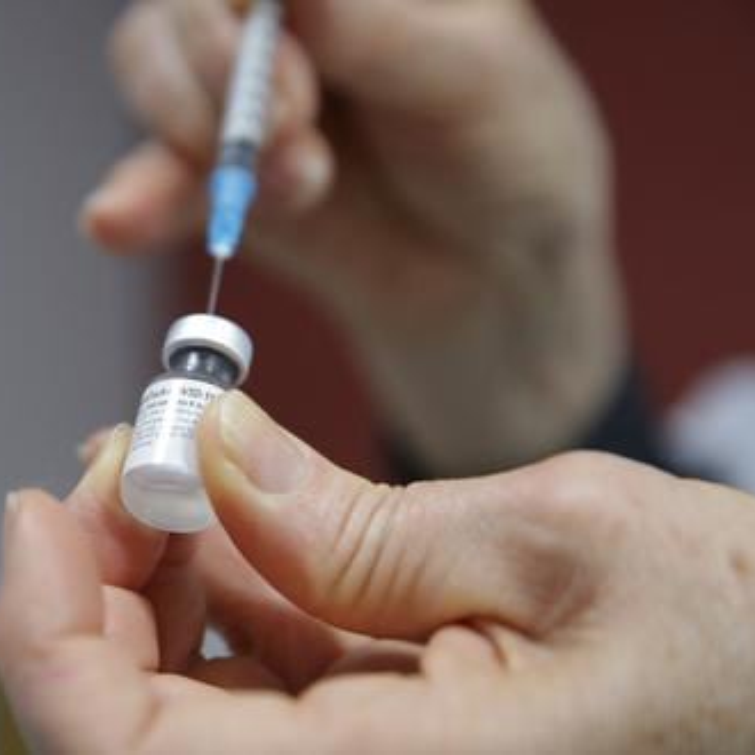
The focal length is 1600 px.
- the vial cap @ [211, 339] depth: 252 mm
- the vaccine vial @ [177, 419] span: 33 mm
- length estimate for the vial cap @ [211, 339]: 13 mm
